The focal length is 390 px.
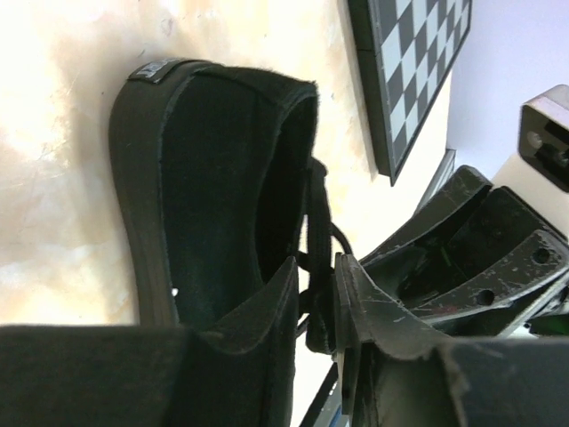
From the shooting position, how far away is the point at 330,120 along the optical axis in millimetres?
305

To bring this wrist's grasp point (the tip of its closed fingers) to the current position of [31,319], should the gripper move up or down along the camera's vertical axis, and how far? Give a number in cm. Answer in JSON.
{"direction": "down", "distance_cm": 2.1}

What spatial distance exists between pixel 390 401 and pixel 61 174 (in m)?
0.139

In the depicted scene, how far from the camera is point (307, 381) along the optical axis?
0.400 meters

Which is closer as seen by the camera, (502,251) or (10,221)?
(10,221)

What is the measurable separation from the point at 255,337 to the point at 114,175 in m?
0.114

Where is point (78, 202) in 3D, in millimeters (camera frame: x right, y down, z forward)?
(-79, -4, 156)

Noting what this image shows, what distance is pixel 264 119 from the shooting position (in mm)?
134

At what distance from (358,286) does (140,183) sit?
0.092 metres

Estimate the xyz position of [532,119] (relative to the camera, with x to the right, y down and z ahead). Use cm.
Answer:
(12.8, -4.8, 18.5)

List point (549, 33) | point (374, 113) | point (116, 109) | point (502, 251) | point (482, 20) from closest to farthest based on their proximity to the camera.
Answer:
point (116, 109), point (502, 251), point (374, 113), point (549, 33), point (482, 20)

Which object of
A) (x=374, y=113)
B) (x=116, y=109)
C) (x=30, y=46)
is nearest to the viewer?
(x=30, y=46)

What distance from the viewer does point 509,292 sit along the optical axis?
174 mm

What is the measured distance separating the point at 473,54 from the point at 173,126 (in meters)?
0.639

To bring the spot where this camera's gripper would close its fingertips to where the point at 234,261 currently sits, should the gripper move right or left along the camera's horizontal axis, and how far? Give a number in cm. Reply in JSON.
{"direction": "left", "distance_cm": 3.6}

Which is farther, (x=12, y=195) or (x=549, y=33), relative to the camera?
(x=549, y=33)

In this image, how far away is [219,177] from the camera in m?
0.147

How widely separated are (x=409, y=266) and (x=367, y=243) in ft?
0.754

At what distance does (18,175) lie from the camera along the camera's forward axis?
0.137 meters

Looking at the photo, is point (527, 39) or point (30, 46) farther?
point (527, 39)

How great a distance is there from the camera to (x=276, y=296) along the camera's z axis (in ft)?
0.344

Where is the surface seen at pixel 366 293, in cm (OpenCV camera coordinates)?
(2.3, 2.2, 10.6)

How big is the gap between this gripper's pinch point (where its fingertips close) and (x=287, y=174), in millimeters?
42

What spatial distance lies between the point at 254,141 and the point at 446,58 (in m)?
0.438

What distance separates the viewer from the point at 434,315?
7.20 inches

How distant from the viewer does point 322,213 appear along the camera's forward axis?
167mm

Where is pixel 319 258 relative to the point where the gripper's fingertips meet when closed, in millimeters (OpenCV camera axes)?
(1, -1, 12)
